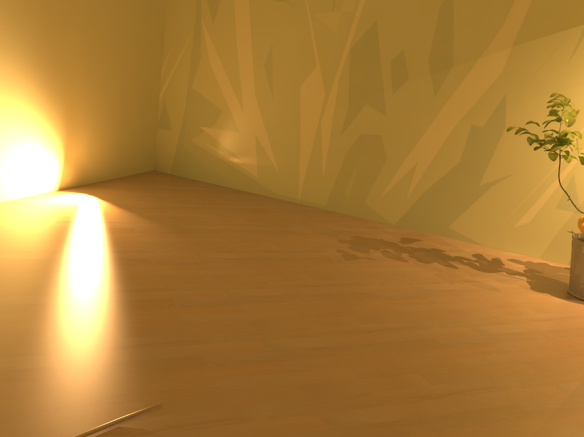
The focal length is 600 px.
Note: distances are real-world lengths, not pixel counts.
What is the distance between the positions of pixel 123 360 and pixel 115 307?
0.34 meters

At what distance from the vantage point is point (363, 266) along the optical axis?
2641 mm

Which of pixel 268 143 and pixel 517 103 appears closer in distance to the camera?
pixel 517 103

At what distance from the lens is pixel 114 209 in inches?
116

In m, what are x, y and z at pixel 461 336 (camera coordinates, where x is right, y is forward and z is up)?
(0.58, 2.07, -0.40)

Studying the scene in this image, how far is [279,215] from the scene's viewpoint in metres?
3.27

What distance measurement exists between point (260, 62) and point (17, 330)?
2.31 metres

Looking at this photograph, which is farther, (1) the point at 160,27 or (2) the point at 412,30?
(1) the point at 160,27

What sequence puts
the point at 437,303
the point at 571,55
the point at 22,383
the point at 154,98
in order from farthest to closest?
the point at 154,98, the point at 571,55, the point at 437,303, the point at 22,383

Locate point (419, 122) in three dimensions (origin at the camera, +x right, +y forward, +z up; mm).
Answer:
(687, 3270, 515)

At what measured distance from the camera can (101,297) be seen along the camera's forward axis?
6.38 feet

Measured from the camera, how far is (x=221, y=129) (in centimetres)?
370

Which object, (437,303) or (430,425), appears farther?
(437,303)

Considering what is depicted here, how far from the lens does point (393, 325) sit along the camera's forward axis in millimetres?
2072

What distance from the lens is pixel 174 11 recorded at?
144 inches

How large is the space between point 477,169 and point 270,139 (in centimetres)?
120

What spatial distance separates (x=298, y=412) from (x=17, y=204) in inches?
76.1

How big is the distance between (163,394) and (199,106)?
2543 millimetres

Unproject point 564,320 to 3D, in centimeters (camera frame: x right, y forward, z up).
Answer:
(106, 235, -40)

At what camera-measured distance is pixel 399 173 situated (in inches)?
132

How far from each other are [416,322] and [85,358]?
113 cm

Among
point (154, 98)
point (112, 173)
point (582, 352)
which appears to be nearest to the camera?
point (582, 352)

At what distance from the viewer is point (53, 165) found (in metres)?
3.06
